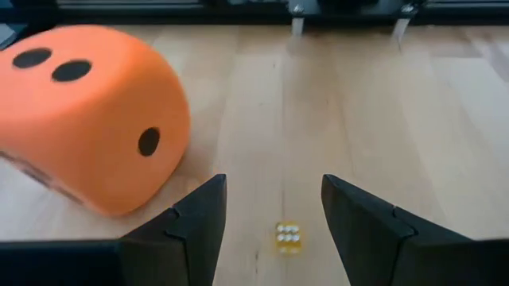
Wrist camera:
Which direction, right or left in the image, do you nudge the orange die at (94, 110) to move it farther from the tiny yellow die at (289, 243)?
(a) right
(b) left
b
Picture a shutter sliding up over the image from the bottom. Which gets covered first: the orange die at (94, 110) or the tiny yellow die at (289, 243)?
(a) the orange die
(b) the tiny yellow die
b
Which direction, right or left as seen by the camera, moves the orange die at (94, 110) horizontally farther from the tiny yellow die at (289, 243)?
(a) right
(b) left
b
